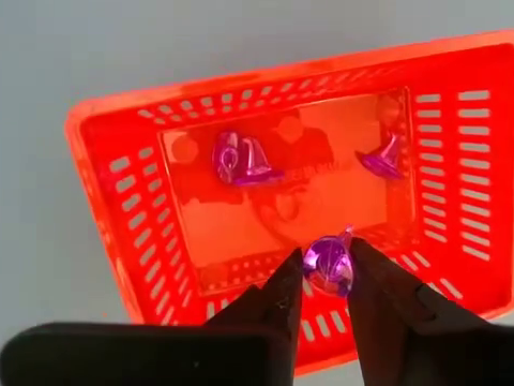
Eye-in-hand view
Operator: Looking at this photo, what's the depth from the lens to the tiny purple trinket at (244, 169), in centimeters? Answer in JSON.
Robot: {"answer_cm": 16.1}
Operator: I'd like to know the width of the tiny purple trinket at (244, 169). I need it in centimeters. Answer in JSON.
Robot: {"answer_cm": 2.8}
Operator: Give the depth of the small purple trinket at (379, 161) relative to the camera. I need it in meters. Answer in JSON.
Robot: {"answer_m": 0.172}
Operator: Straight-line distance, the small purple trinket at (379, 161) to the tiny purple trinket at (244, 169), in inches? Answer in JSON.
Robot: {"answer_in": 2.6}
